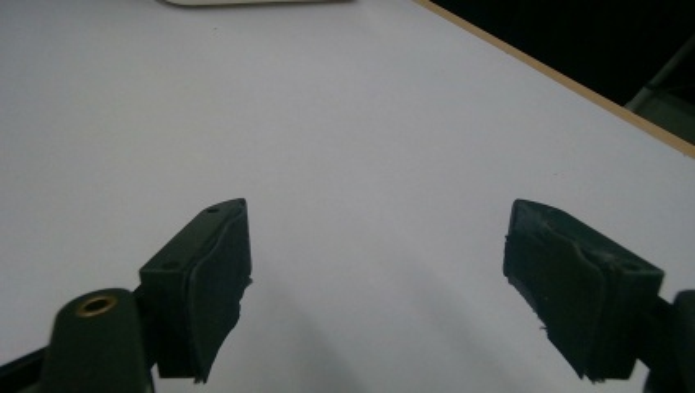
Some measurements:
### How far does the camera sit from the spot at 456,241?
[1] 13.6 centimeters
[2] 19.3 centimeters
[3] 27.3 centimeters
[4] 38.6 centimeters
2

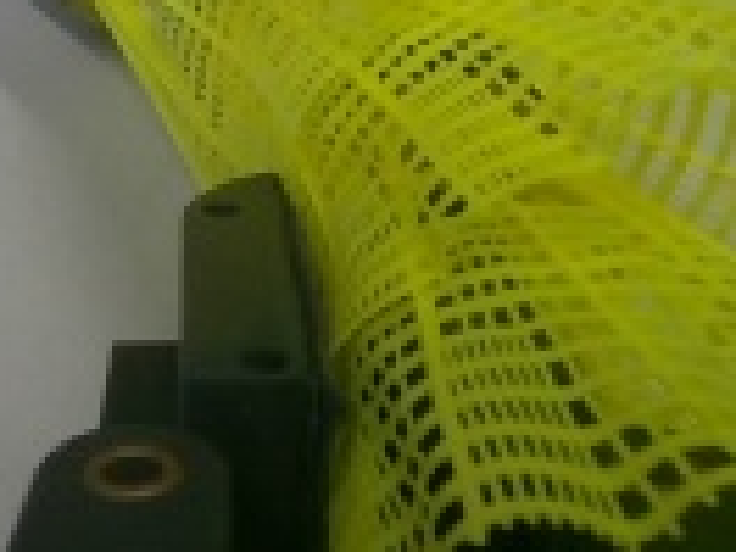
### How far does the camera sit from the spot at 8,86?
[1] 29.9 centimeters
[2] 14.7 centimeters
2

